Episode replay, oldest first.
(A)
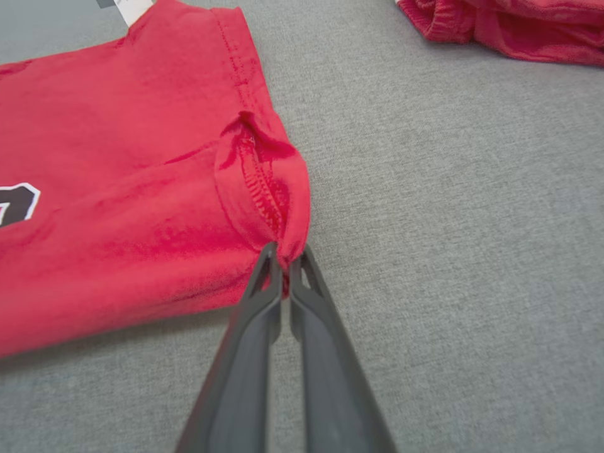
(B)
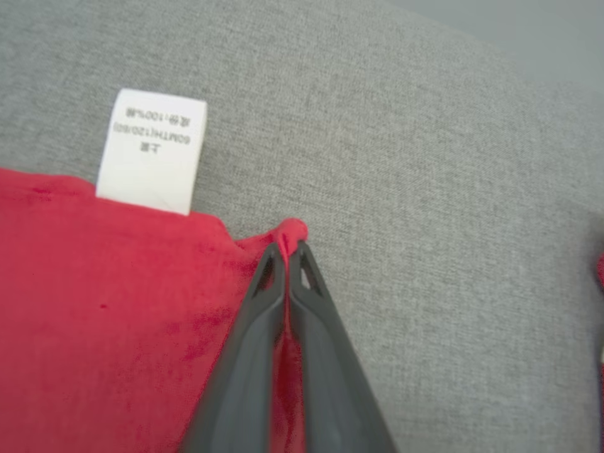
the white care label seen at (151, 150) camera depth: 8.3 cm.
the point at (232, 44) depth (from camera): 13.4 cm.
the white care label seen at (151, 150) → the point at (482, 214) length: 13.7 cm.
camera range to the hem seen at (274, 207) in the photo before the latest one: 12.4 cm.
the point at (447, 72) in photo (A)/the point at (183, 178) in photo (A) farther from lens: The point at (447, 72) in photo (A).
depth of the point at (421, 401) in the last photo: 10.8 cm.
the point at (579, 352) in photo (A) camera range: 12.5 cm.
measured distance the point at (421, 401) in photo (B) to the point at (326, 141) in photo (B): 10.2 cm.
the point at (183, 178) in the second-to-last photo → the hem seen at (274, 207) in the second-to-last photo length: 5.0 cm.
